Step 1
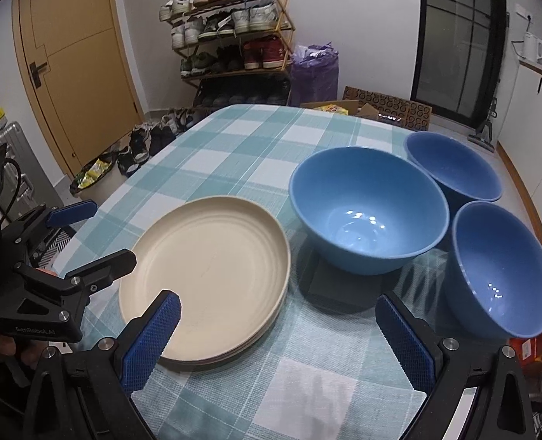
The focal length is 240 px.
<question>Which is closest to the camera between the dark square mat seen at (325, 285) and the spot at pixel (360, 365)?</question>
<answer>The spot at pixel (360, 365).</answer>
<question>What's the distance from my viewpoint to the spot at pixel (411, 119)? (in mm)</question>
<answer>1025mm.</answer>
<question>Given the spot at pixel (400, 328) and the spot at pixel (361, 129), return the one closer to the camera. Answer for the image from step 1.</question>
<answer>The spot at pixel (400, 328).</answer>
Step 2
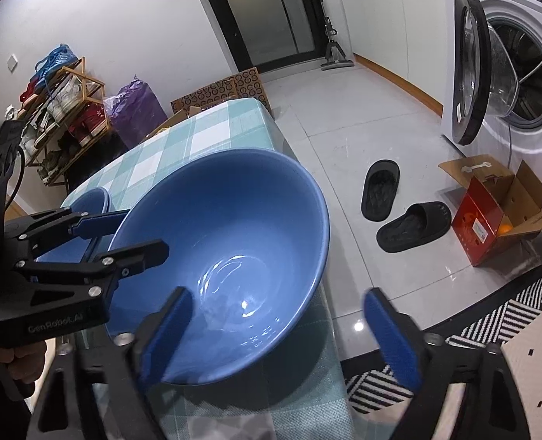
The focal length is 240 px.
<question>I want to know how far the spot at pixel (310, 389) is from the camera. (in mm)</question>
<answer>137mm.</answer>
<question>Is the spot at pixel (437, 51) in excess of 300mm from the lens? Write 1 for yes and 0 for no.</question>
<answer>1</answer>
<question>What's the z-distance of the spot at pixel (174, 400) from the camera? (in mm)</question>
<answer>154mm.</answer>
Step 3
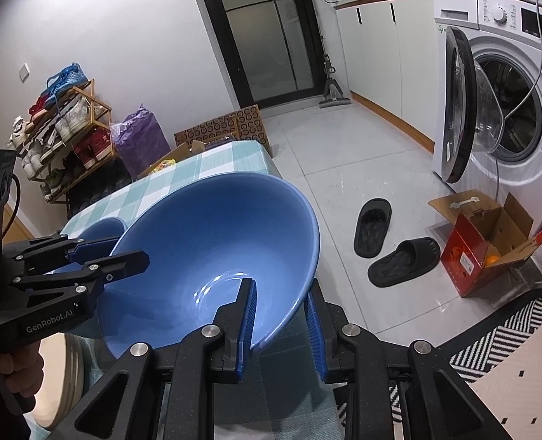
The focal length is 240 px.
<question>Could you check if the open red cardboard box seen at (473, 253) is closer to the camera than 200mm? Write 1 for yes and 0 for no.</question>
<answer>0</answer>
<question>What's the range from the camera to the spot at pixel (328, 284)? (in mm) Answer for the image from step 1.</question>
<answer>248mm.</answer>
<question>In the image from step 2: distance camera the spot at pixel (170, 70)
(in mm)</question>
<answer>988mm.</answer>
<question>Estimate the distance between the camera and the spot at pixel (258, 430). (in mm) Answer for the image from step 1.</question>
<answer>150mm.</answer>
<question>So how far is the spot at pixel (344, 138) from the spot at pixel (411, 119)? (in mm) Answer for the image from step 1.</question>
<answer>890mm.</answer>
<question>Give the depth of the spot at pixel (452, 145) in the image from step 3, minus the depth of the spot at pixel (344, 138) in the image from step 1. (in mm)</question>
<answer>130mm.</answer>
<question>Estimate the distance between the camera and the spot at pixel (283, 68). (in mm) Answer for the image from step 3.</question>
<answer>1648mm.</answer>
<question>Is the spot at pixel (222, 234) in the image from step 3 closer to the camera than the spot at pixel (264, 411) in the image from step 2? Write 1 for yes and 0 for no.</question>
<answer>0</answer>
